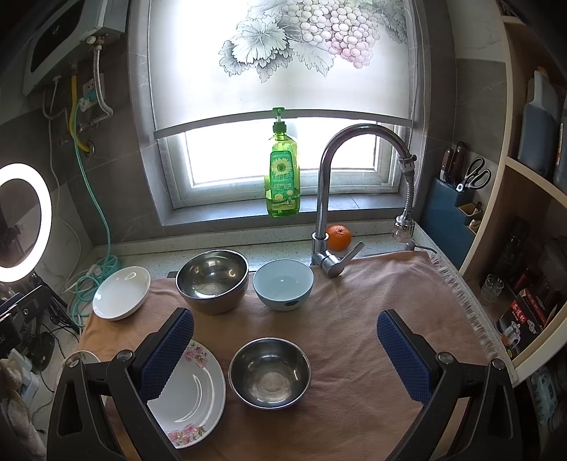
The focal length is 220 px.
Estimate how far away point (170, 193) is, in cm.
63.9
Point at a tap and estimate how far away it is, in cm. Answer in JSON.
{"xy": [331, 265], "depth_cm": 44.5}
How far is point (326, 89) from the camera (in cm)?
46.4
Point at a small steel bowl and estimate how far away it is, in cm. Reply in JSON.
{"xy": [268, 370], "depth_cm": 29.7}
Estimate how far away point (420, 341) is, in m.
0.076
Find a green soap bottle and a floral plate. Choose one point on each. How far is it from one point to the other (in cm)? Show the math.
Green soap bottle: at (282, 186), depth: about 52.8 cm
Floral plate: at (190, 405), depth: about 24.5 cm
Difference across the image: about 41.5 cm
Depth difference = 52.8 - 24.5 = 28.3 cm
Total distance = sqrt(difference across the image^2 + depth difference^2) = sqrt(41.5^2 + 28.3^2) = 50.2 cm
